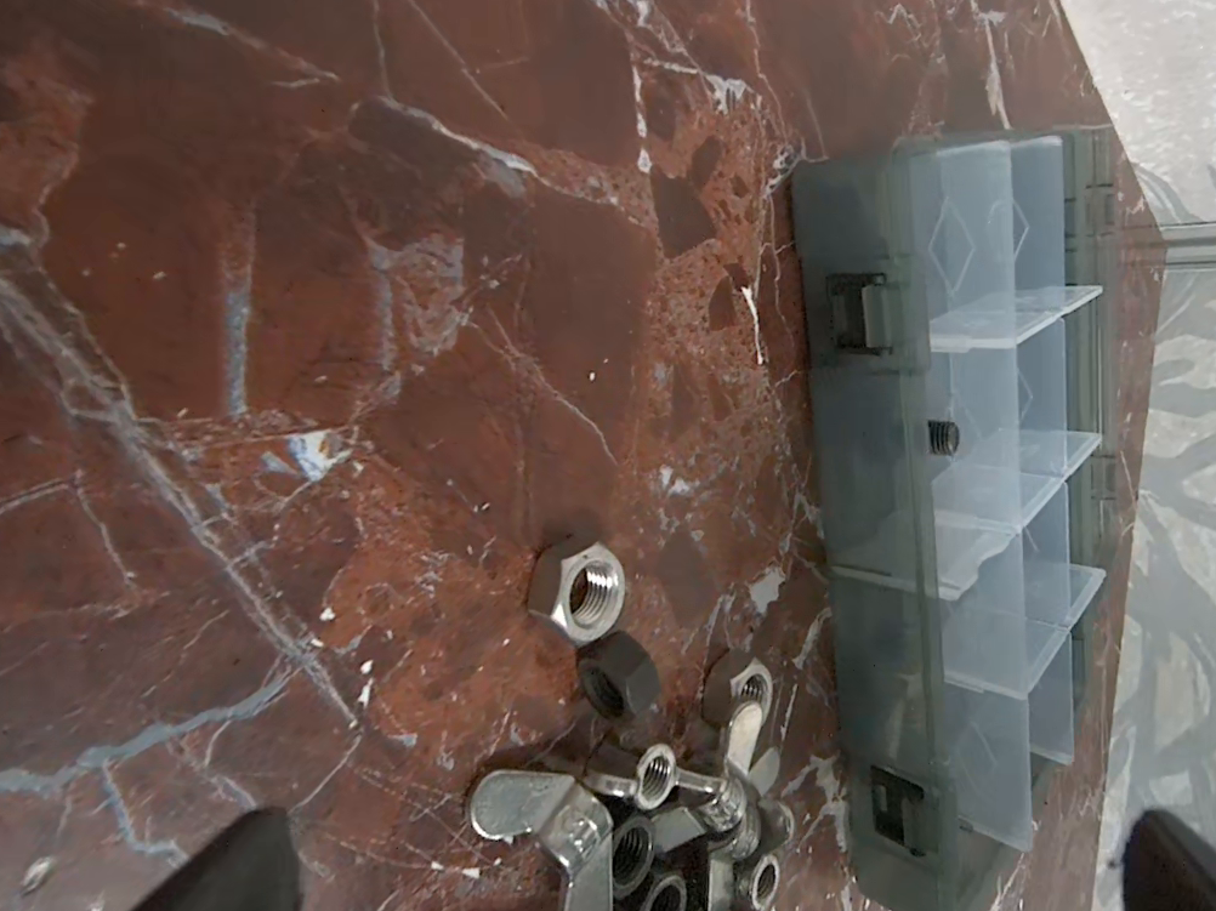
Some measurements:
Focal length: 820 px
depth of the hex nut near (580, 576) (cm): 22.8
required jaw opening for the hex nut near (580, 576) (cm): 2.8
